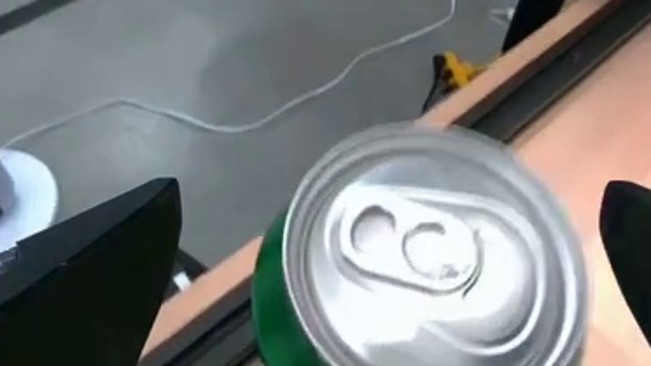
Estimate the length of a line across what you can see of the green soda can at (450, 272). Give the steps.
Actual span: about 5.8 cm
Edges: (256, 272), (583, 272)
Span in pixels = 583 - 256 = 327 px
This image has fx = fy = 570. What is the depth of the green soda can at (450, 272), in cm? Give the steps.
Distance = focal length * actual span / span in pixels = 570 * 5.8 / 327 = 10.1 cm
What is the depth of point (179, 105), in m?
1.358
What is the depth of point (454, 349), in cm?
9.1
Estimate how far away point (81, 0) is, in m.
1.575
